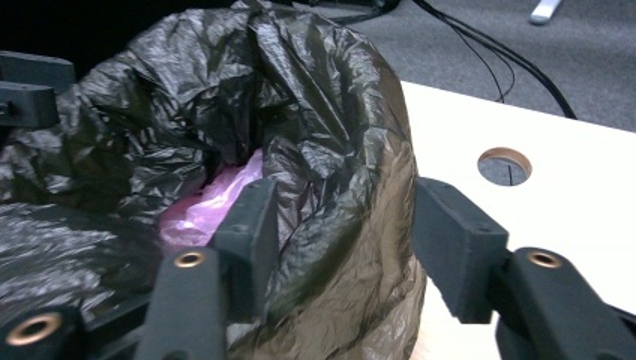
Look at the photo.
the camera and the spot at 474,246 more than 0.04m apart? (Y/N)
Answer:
Y
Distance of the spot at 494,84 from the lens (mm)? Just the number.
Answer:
1249
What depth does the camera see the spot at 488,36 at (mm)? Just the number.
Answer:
1405
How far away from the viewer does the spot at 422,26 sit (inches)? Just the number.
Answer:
60.8
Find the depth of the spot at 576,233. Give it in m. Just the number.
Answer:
0.281
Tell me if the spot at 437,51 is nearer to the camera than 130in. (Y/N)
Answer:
Y
